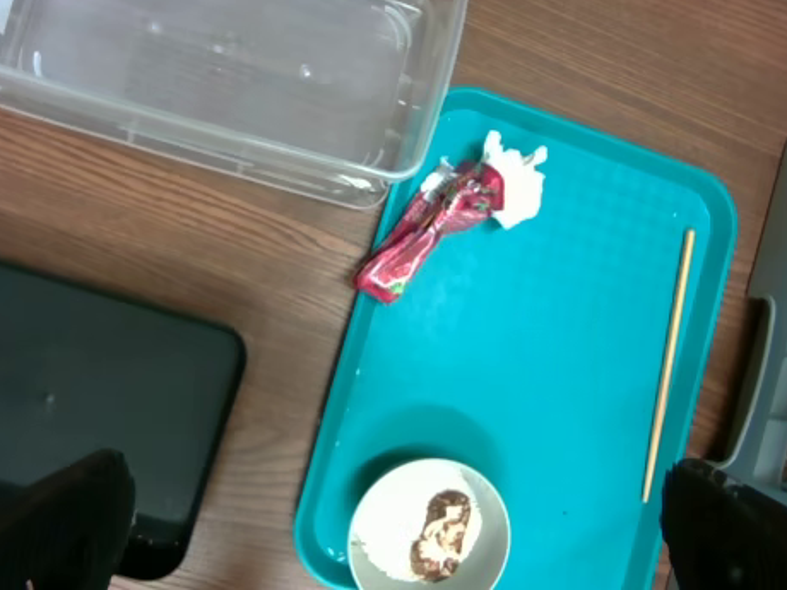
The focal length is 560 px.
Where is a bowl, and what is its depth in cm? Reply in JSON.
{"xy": [389, 515], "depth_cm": 42.9}
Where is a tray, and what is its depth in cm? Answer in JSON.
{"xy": [495, 377], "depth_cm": 46.4}
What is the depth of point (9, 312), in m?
0.407
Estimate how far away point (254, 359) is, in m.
0.436
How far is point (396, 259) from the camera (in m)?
0.426
